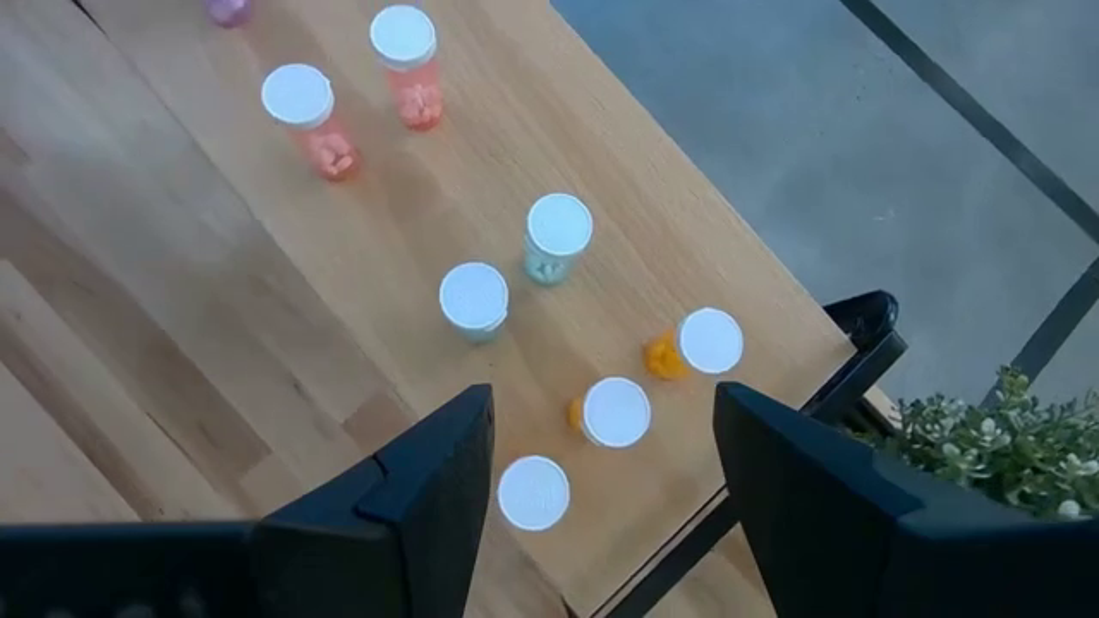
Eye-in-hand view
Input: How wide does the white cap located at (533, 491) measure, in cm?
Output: 2.6 cm
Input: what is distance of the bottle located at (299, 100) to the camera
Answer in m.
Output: 0.219 m
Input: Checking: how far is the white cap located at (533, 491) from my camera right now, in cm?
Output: 20.2 cm
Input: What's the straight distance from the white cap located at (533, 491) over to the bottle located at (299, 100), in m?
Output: 0.177 m
